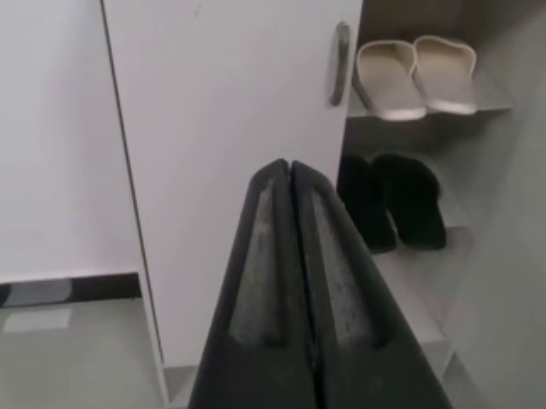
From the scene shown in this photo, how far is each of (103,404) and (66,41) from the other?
21.19 inches

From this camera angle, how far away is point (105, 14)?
42.9cm

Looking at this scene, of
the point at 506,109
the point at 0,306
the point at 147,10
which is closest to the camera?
the point at 147,10

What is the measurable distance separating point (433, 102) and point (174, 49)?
283 millimetres

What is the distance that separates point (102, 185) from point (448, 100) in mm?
507

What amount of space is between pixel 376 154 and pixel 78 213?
1.535 ft

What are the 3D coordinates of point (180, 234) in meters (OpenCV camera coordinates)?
(-0.101, 0.032, 0.598)

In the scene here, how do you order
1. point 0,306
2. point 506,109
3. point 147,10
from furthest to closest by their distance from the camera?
1. point 0,306
2. point 506,109
3. point 147,10

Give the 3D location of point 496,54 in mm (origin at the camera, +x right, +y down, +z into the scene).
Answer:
(254, -171, 639)

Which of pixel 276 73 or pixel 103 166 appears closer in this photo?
pixel 276 73

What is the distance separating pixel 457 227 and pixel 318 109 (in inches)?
12.70

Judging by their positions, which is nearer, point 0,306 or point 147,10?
point 147,10

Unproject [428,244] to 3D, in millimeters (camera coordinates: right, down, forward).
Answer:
(192, 49, 693)

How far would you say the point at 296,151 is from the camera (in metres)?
0.54

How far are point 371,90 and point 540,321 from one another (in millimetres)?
320

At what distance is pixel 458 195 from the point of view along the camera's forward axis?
75.0 cm

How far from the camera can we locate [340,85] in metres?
0.49

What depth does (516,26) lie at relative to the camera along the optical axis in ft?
1.96

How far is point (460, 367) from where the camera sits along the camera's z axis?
0.92m

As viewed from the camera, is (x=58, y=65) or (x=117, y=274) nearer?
(x=58, y=65)

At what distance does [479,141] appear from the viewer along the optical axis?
27.25 inches

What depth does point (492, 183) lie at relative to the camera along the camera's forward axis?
0.67 m

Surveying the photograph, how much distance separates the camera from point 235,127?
1.693 feet
